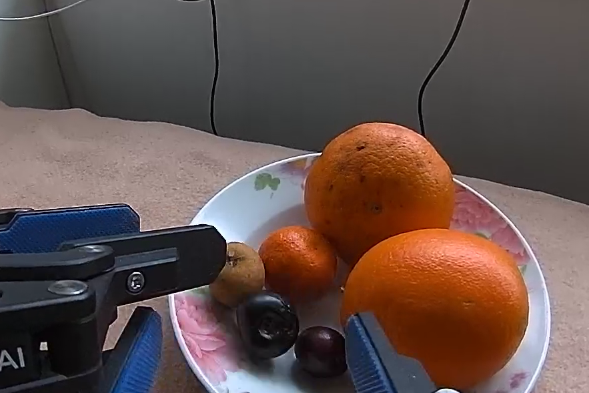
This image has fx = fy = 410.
<question>In a horizontally mirrored copy of this shot, the dark fruit at pixel 267,323 sits on which side of the brownish round fruit at pixel 379,182, right or left?
Options: left | right</question>
<answer>right</answer>
<question>Which direction should the dark fruit at pixel 267,323 be nudged, left or right, to bring it sideways toward the brownish round fruit at pixel 379,182 in the picture?
Options: left | right</question>
<answer>right</answer>
<question>With y measured upward from the image's bottom edge, which of the brownish round fruit at pixel 379,182 or the dark fruit at pixel 267,323 comes first when sorting by y descending?
Options: the dark fruit | the brownish round fruit</question>
<answer>the brownish round fruit</answer>
